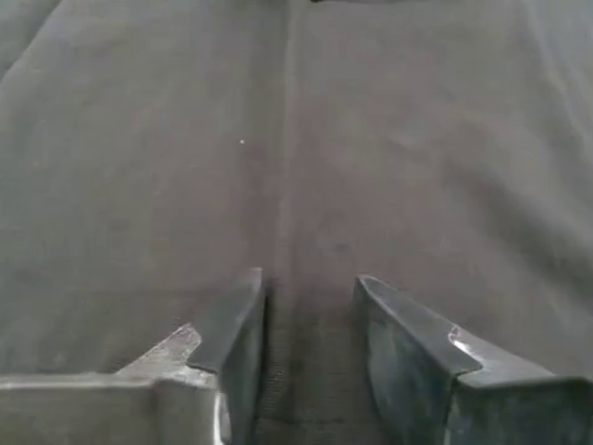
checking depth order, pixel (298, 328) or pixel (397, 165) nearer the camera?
pixel (298, 328)
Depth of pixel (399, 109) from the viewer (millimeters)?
137 mm
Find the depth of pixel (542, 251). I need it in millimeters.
114 mm
